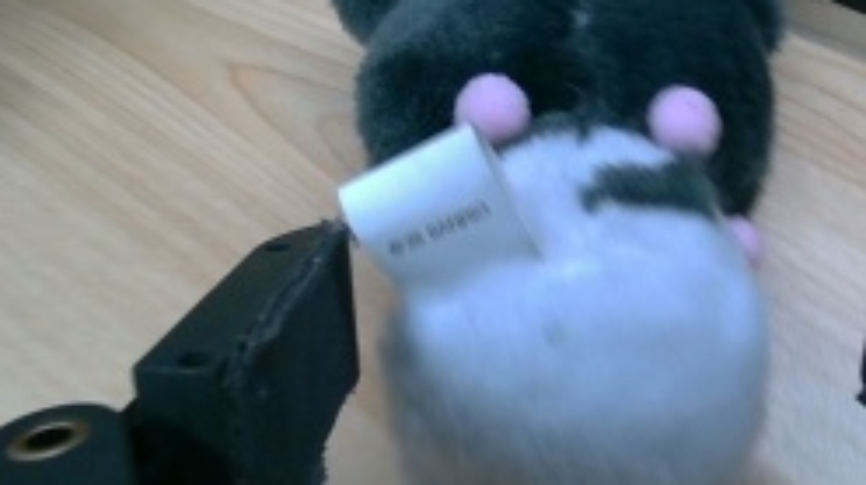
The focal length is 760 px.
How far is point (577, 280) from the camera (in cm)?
8.5
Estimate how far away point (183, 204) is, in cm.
16.1
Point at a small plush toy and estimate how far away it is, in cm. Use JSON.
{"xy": [570, 40], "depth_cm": 11.2}
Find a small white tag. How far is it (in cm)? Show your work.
Pixel: (427, 207)
Endpoints: (367, 249), (504, 188)
Apparent span = √((504 − 367)² + (249 − 188)²) = 150 px
True span ≈ 1.7 cm
Depth = focal length × true span ÷ apparent span = 760 × 1.7 ÷ 150 = 8.6 cm
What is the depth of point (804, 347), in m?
0.134
